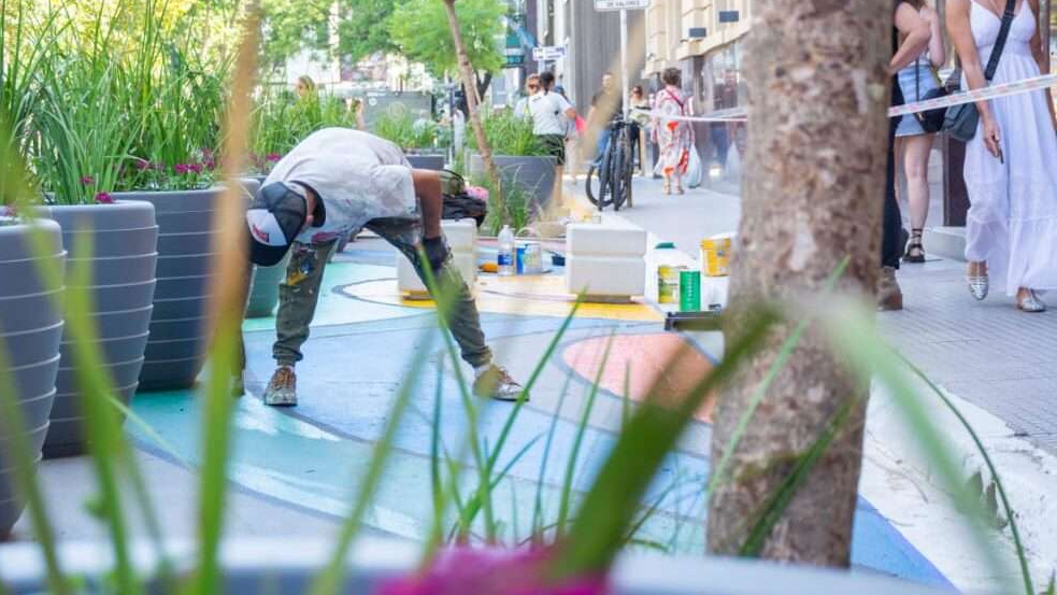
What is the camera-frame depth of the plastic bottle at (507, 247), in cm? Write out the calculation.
Edge pixels: (506, 225), (507, 275)
Real span across the view ≈ 34.6 cm
Span in the image = √((507 − 506)² + (275 − 225)²) = 50 px
Focal length ≈ 1630 px
Depth = focal length × real span ÷ span in the image = 1630 × 34.6 ÷ 50 = 1128.0 cm
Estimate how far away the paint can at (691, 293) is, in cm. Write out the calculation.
Edge pixels: (689, 269), (690, 312)
Real span across the view ≈ 22.2 cm
Span in the image = √((690 − 689)² + (312 − 269)²) = 43 px
Depth = focal length × real span ÷ span in the image = 1630 × 22.2 ÷ 43 = 841.5 cm
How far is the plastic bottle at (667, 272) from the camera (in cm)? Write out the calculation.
Edge pixels: (665, 240), (674, 304)
Real span across the view ≈ 36.7 cm
Span in the image = √((674 − 665)² + (304 − 240)²) = 65 px
Depth = focal length × real span ÷ span in the image = 1630 × 36.7 ÷ 65 = 920.3 cm
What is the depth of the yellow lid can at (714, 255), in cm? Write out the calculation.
Edge pixels: (717, 234), (717, 276)
Real span across the view ≈ 23.8 cm
Span in the image = 276 − 234 = 42 px
Depth = focal length × real span ÷ span in the image = 1630 × 23.8 ÷ 42 = 923.7 cm
